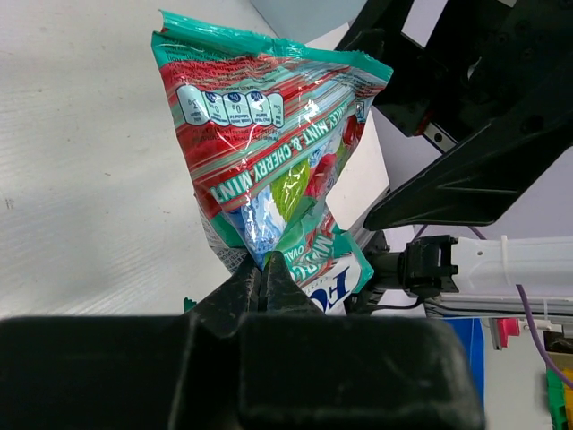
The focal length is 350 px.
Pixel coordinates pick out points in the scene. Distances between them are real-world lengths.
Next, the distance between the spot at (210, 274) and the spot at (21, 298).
0.151 m
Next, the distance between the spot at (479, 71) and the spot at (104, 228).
0.258 m
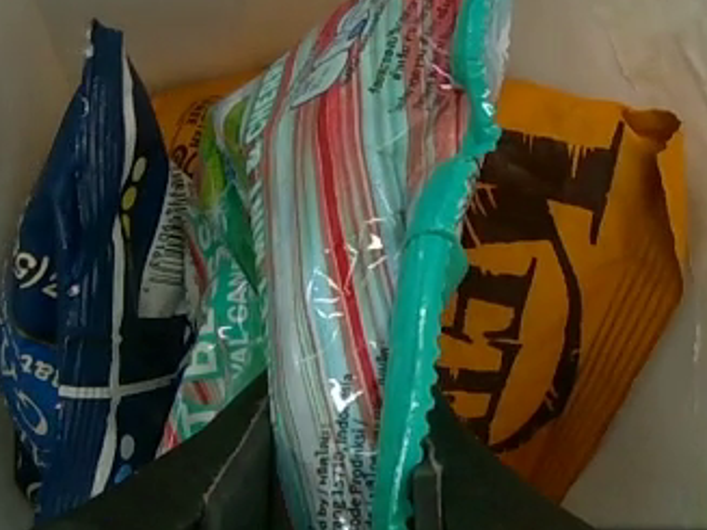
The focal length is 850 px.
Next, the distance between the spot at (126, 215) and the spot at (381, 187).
0.093 m
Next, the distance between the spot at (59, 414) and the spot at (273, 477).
0.090 m
